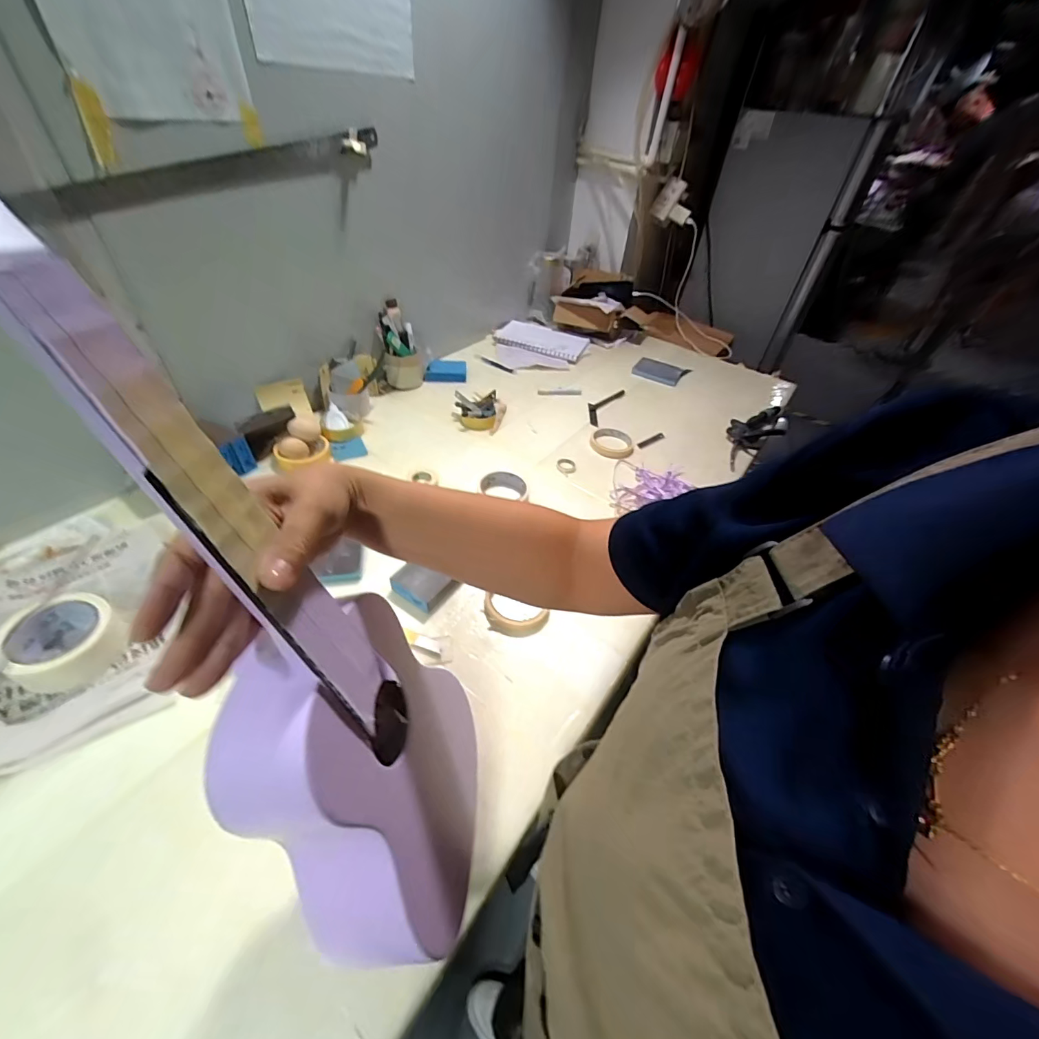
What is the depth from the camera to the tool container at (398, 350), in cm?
102.9
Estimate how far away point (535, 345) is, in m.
1.250
